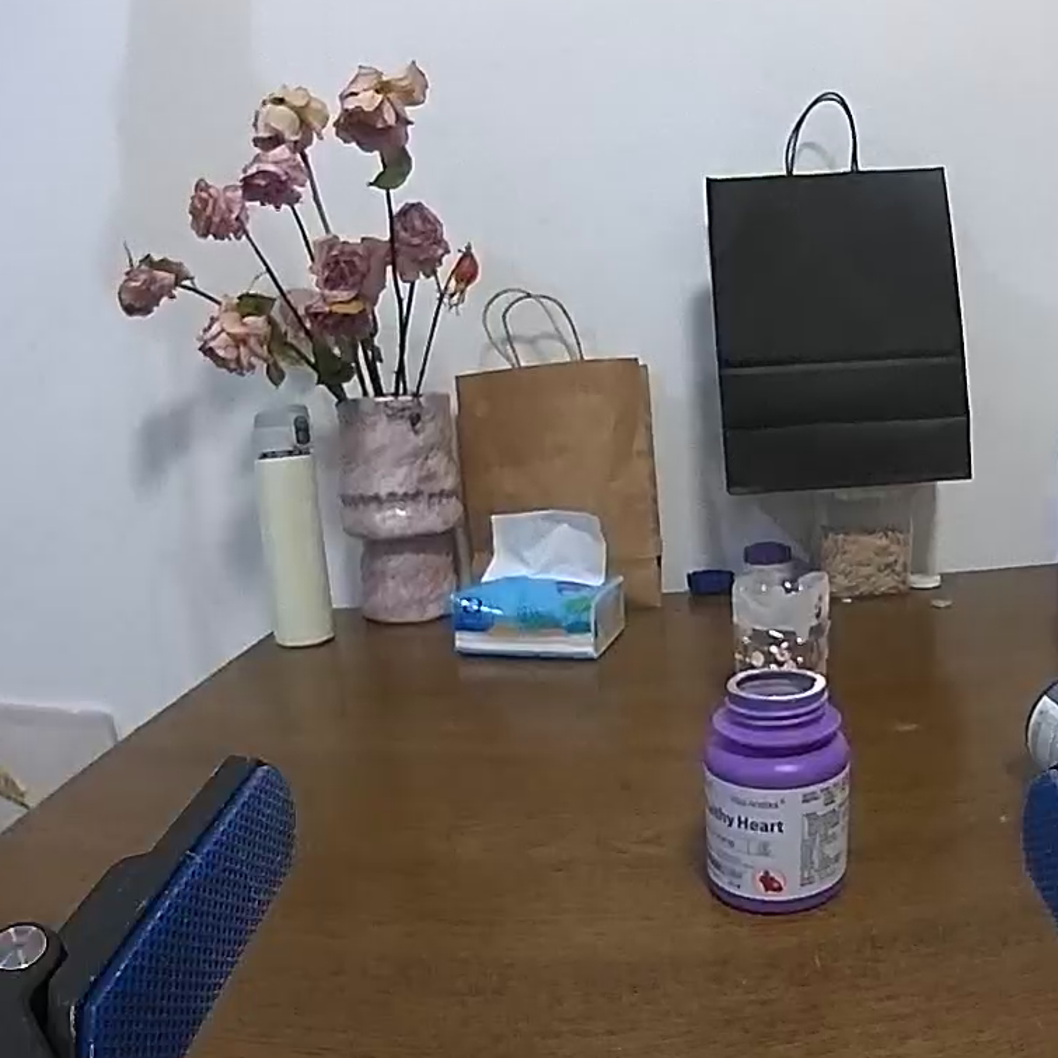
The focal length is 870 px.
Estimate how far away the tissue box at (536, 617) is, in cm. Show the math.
Real size ≈ 15.1 cm
Edge pixels: (453, 619), (622, 616)
Size in pixels = √((622 - 453)² + (619 - 616)²) = 169 px
Depth = focal length × real size / size in pixels = 870 × 15.1 / 169 = 77.7 cm
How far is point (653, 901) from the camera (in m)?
0.362
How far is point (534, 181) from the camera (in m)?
0.928
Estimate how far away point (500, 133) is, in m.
0.920
